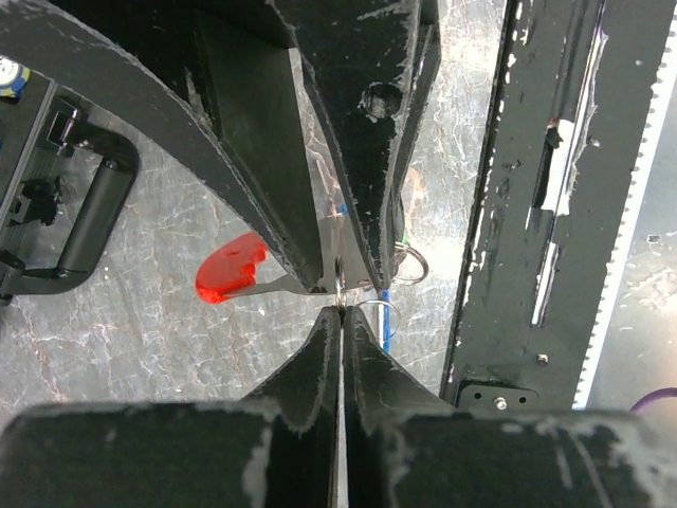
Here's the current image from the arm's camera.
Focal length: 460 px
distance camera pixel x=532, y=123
From where the picture was taken, pixel x=532, y=123 is about 34.6 centimeters away.

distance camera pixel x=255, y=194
From where the picture was taken, pixel x=255, y=194 is about 11.4 centimeters away.

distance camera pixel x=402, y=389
From where the picture was taken, pixel x=402, y=389 is about 8.1 centimeters away.

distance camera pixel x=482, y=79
From where the picture was taken, pixel x=482, y=79 is about 33.9 centimeters away.

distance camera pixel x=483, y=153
From where the picture was taken, pixel x=483, y=153 is about 35.3 centimeters away.

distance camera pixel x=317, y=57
From where the picture was taken, pixel x=317, y=57 is about 7.5 centimeters away.

